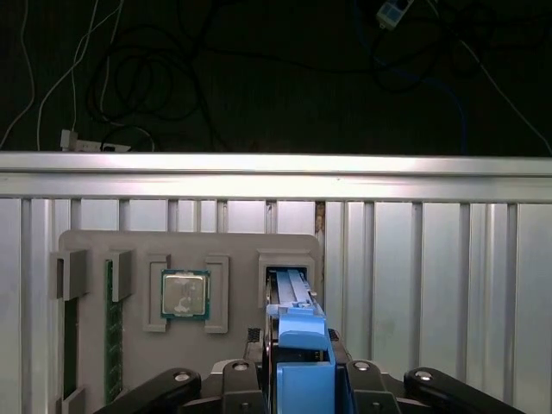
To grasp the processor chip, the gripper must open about 35 mm.
